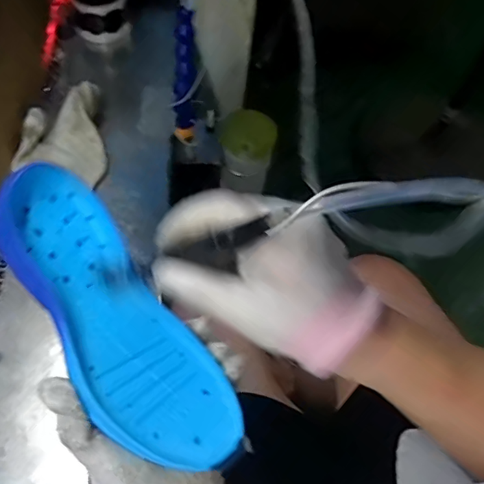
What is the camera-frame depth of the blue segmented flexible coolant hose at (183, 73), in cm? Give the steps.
Opposite edges: (187, 8), (183, 142)
True span across the view ≈ 16.3 cm
Span in pixels = √((187 − 183)² + (142 − 8)²) = 134 px
Focal length ≈ 500 px
Depth = focal length × true span / span in pixels = 500 × 16.3 / 134 = 60.8 cm
